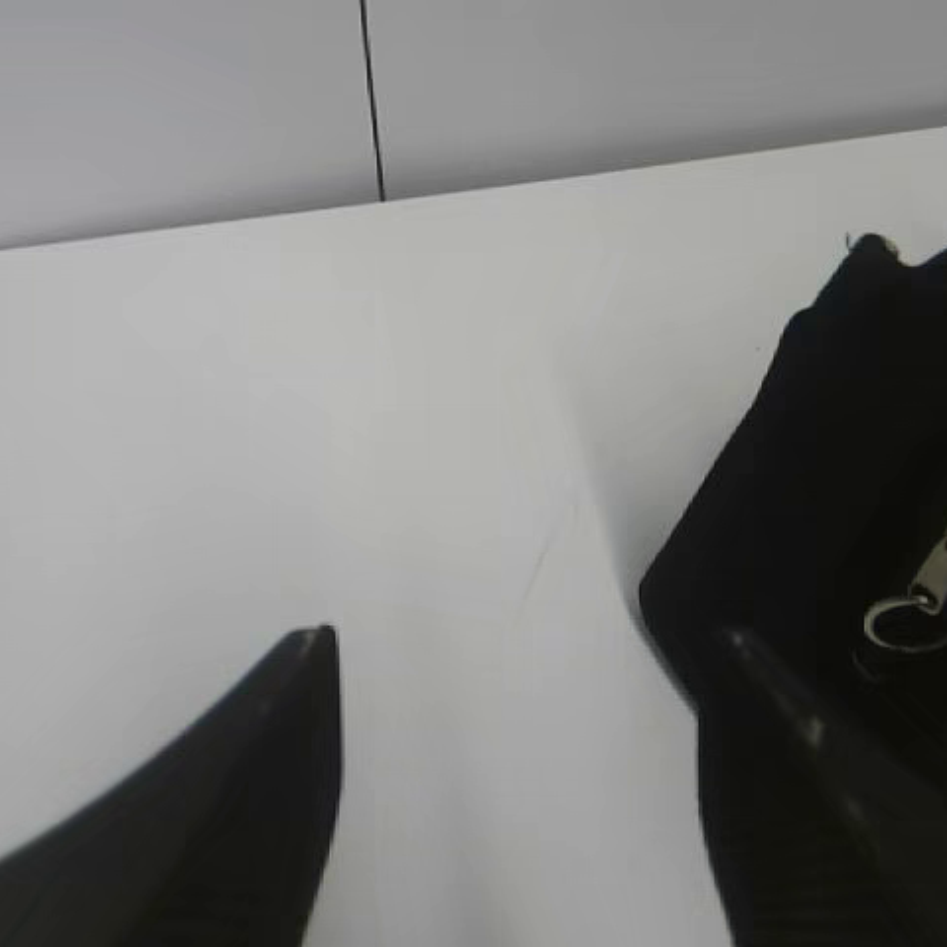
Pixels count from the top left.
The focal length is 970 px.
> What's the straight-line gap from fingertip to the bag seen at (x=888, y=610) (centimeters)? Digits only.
17.0
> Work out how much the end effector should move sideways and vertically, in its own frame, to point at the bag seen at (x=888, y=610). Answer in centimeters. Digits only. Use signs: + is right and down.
[9.9, 6.1]
